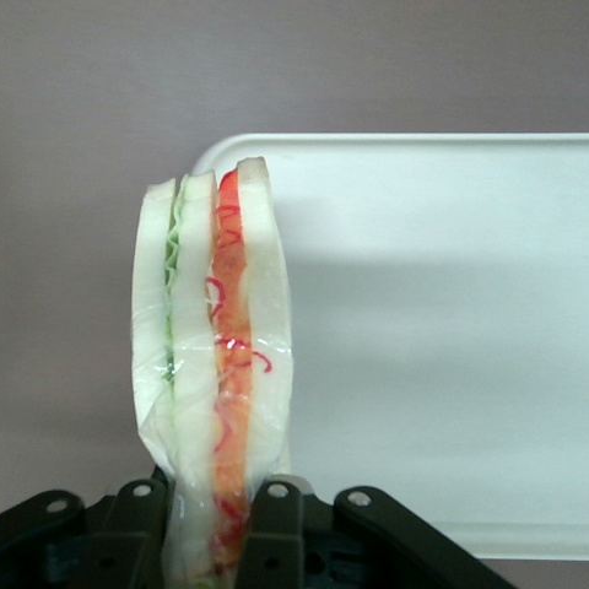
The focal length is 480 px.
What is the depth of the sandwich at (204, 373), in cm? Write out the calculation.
True size ≈ 4.7 cm
Endpoints: (132, 375), (292, 372)
Size in the image = √((292 − 132)² + (375 − 372)²) = 160 px
Depth = focal length × true size ÷ size in the image = 480 × 4.7 ÷ 160 = 14.1 cm
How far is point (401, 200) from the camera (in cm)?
26.6
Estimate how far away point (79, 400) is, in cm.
30.5
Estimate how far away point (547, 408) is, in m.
0.29
